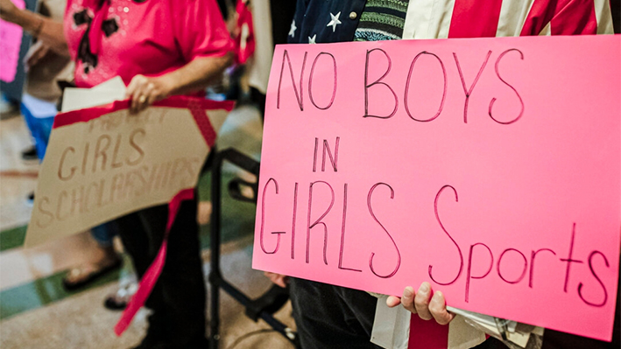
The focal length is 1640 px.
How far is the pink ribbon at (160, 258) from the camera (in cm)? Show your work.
Edges: (187, 189), (123, 332)
Real size ≈ 28.8 cm
Size in pixels = √((187 − 123)² + (332 − 189)²) = 157 px
Distance from the camera = focal length × real size ÷ size in pixels = 1640 × 28.8 ÷ 157 = 300.8 cm
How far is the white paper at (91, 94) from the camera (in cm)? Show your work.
Edges: (61, 102), (126, 87)
Real size ≈ 11.3 cm
Size in pixels = √((126 − 61)² + (102 − 87)²) = 67 px
Distance from the camera = focal length × real size ÷ size in pixels = 1640 × 11.3 ÷ 67 = 276.6 cm
